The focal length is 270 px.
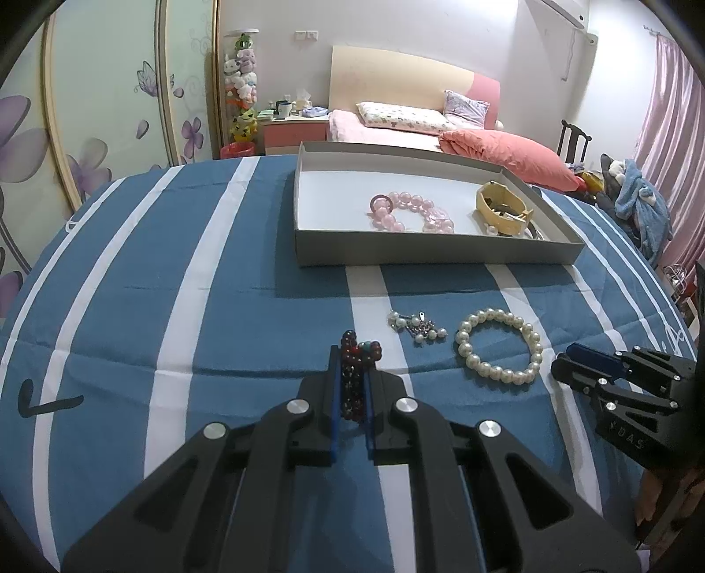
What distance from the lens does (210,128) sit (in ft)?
5.066

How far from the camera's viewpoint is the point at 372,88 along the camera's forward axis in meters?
1.641

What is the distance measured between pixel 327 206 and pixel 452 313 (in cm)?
16.1

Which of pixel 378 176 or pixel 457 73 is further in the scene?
pixel 457 73

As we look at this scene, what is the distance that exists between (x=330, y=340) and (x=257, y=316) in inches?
2.02

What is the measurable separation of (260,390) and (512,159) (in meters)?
1.332

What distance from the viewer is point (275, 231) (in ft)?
0.766

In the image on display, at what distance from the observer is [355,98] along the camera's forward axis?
5.537 feet

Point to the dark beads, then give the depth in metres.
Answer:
(355, 373), 0.108 metres

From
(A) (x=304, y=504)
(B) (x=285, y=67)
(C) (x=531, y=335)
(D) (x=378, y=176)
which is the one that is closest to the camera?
(A) (x=304, y=504)

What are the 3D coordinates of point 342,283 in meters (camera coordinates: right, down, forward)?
(-0.007, -0.003, 0.197)

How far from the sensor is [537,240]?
0.213 meters

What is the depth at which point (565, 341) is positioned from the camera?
17.7cm

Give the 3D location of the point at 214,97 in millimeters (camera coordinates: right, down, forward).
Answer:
(-1018, -1411, 1449)

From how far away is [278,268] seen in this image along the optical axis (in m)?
0.202

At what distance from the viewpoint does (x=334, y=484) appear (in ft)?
0.351

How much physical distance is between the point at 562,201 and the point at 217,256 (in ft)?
1.960

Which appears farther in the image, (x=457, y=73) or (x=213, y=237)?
(x=457, y=73)
